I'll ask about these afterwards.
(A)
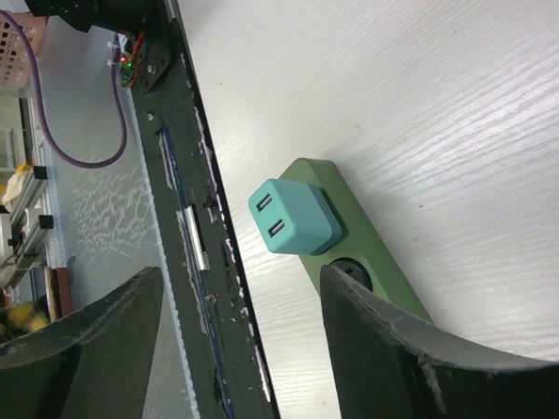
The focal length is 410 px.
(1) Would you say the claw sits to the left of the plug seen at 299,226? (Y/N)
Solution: Y
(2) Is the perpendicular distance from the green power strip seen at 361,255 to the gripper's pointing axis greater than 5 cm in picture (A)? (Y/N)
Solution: Y
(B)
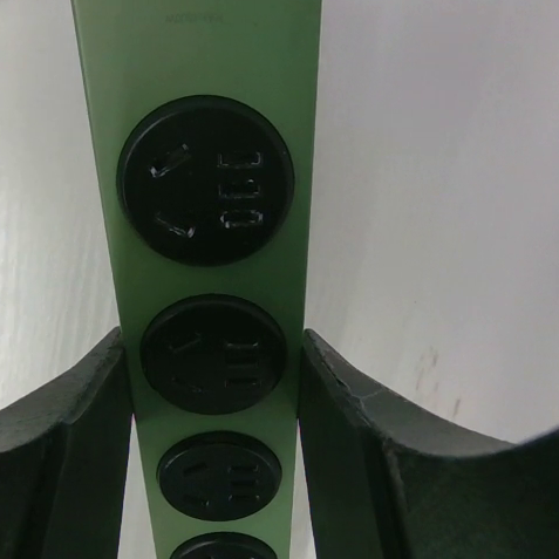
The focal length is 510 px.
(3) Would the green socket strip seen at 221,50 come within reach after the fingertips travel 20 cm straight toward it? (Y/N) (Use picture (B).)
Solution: Y
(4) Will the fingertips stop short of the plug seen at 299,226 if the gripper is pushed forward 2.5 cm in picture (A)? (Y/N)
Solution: Y
